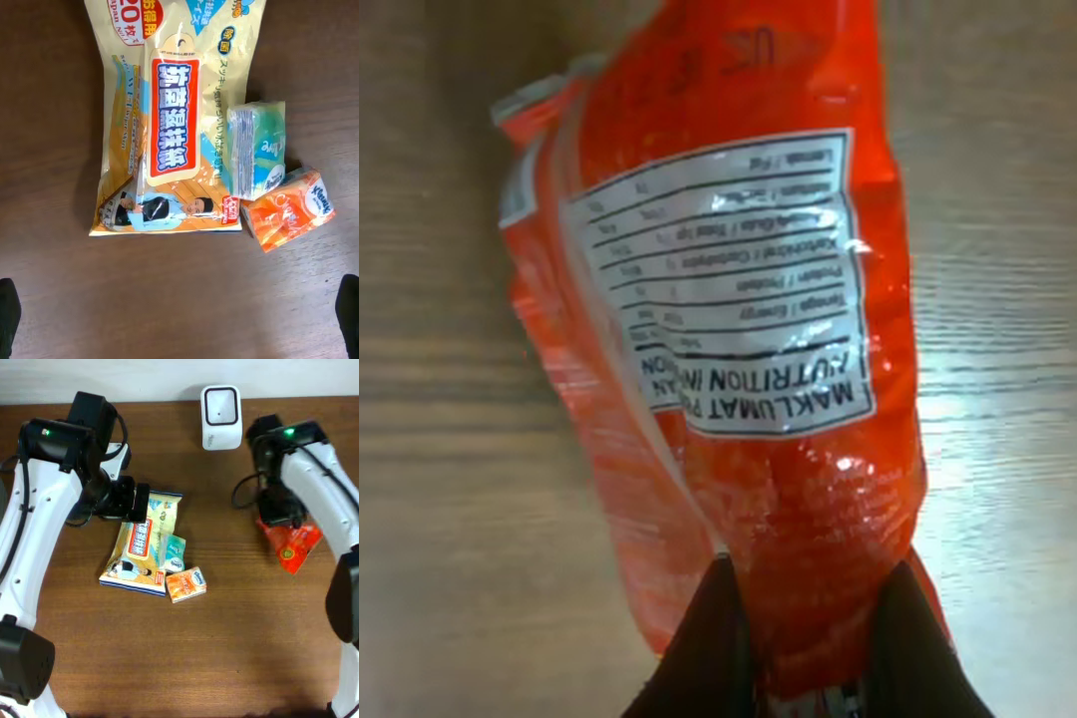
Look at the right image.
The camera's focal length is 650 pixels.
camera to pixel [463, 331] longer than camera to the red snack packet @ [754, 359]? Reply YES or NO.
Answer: YES
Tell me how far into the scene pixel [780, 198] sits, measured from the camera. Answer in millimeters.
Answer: Maybe 67 mm.
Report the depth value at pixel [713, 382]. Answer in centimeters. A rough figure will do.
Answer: Close to 7 cm.
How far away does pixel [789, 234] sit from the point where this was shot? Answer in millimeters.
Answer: It's roughly 68 mm from the lens.
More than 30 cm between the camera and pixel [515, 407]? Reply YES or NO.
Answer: NO
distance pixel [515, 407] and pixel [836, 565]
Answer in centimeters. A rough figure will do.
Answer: ~13 cm
